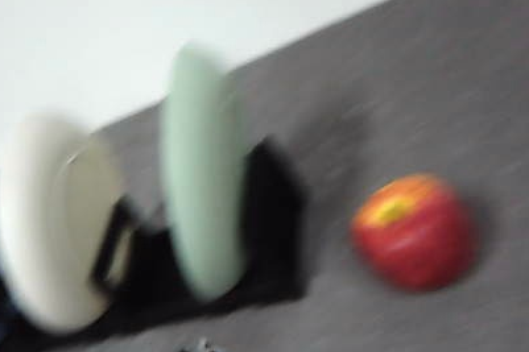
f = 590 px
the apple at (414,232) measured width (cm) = 7.1
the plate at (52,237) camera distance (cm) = 46.9
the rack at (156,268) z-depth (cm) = 57.7
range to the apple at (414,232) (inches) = 14.7
